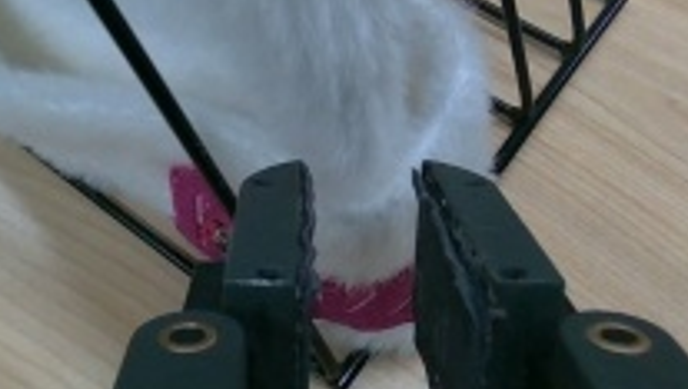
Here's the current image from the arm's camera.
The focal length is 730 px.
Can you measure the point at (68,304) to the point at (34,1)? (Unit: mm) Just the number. 80
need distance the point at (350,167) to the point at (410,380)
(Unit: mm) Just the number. 96
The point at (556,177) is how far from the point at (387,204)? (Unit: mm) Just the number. 120
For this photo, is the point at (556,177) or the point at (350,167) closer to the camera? point at (350,167)
